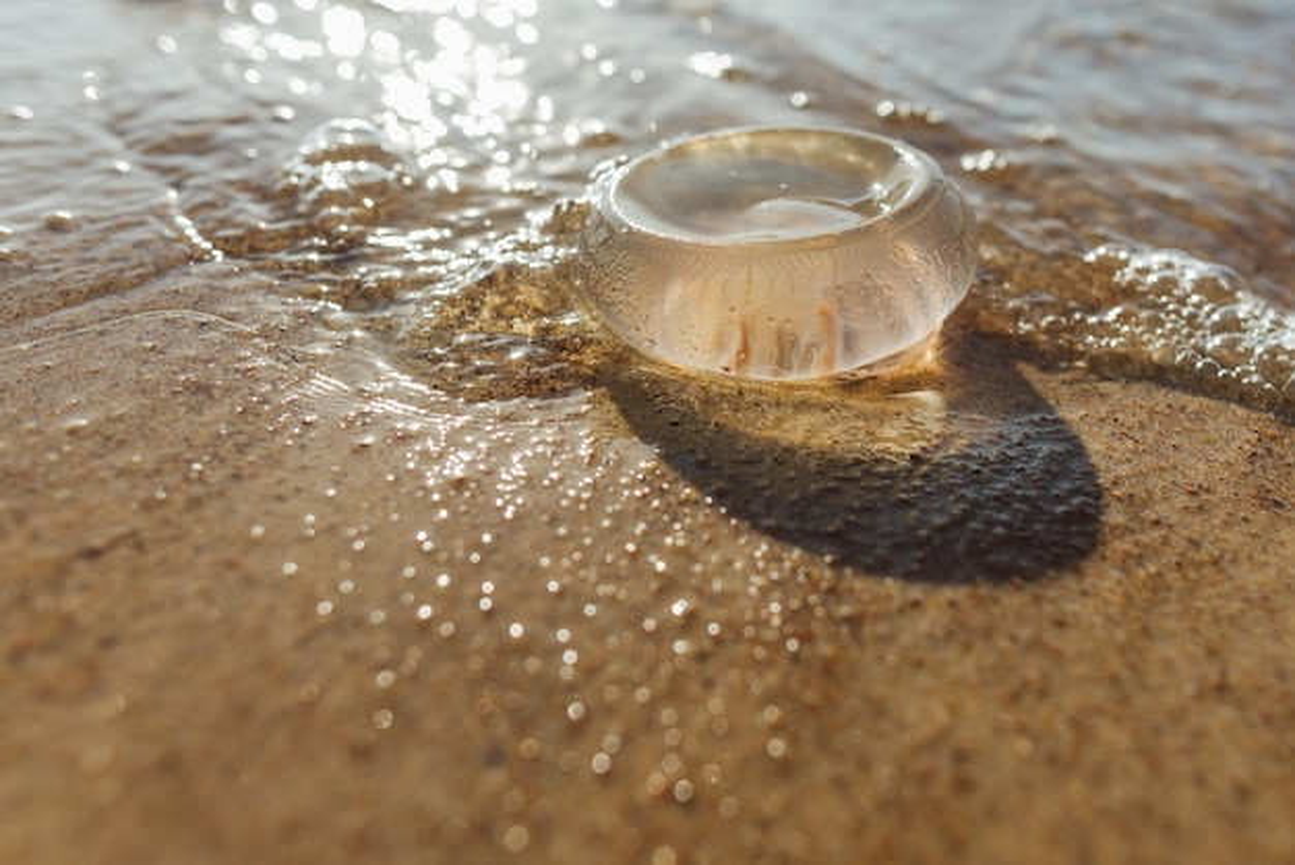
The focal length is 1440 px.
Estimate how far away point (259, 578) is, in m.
0.289
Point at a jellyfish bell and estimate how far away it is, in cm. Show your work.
Location: (778, 253)
Opposite edges: (580, 253), (973, 249)
Span in the image = √((973 − 580)² + (253 − 249)²) = 393 px
Actual span ≈ 10.0 cm
Distance = focal length × actual span ÷ span in the image = 1440 × 10.0 ÷ 393 = 36.6 cm
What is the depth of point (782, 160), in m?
0.422
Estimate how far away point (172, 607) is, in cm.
28.1
